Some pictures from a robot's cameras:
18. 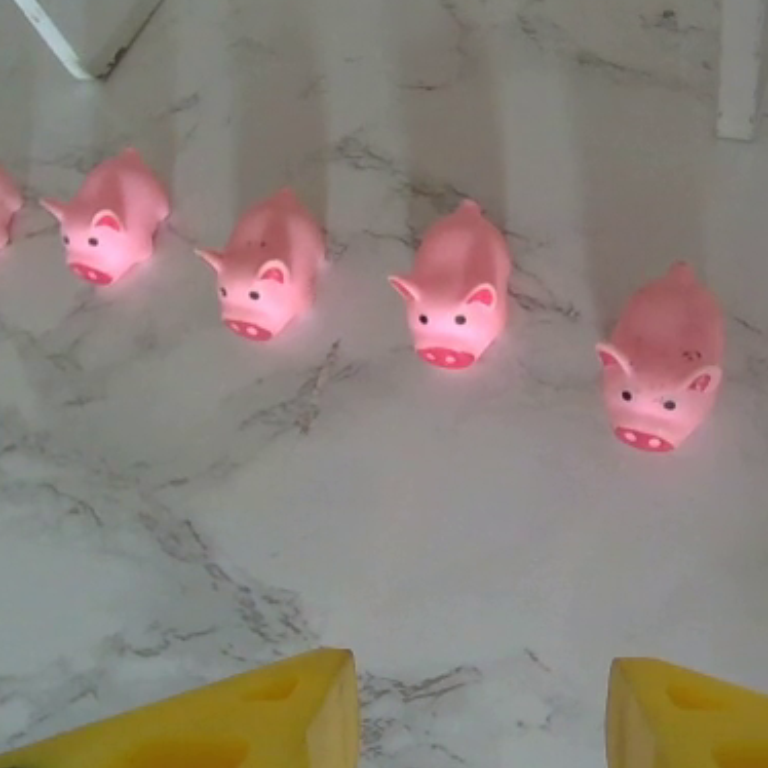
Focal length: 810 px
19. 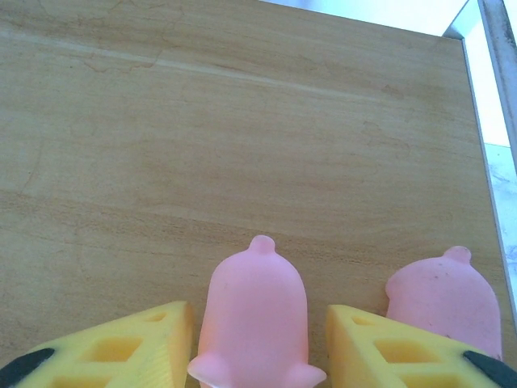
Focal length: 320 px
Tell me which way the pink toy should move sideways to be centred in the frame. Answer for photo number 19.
left
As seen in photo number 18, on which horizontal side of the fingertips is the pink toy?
right
